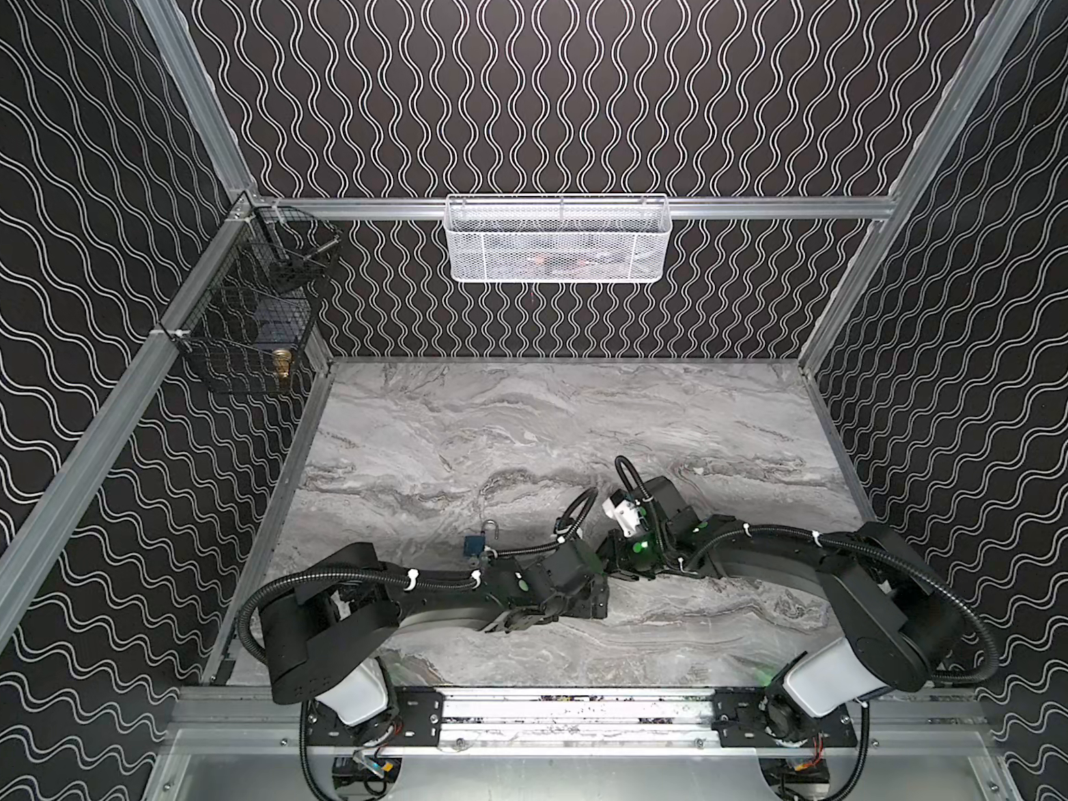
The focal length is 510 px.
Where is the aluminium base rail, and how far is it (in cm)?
(471, 723), 76.8 cm
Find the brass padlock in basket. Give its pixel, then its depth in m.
(282, 356), 0.826 m
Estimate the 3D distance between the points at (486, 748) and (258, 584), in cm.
49.1
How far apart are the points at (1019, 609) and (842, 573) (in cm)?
45.5
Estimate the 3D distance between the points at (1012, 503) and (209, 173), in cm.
132.3
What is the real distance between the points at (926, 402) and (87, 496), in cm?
121.0
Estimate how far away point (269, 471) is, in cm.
103.3
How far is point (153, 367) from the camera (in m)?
0.676
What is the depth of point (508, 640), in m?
0.831
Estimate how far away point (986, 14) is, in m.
0.734
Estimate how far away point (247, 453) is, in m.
0.962
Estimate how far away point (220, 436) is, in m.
0.875
